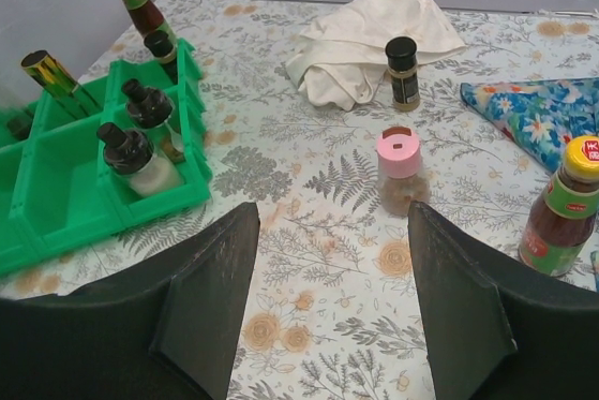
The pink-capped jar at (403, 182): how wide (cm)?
around 4.9 cm
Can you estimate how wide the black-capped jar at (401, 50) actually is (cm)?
around 3.4 cm
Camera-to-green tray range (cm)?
around 62.8 cm
